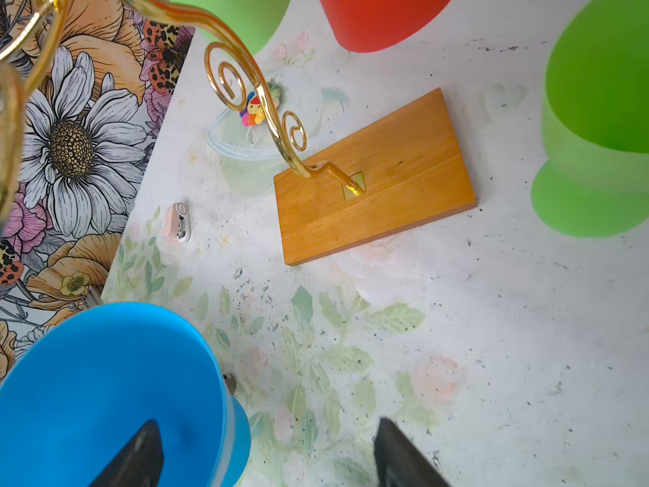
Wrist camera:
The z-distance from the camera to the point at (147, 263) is 22.7 inches.
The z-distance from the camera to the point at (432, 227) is 13.7 inches.
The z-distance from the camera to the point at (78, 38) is 20.2 inches.
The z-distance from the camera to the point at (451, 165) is 13.0 inches.
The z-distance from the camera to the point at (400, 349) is 13.4 inches.
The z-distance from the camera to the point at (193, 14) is 6.5 inches.
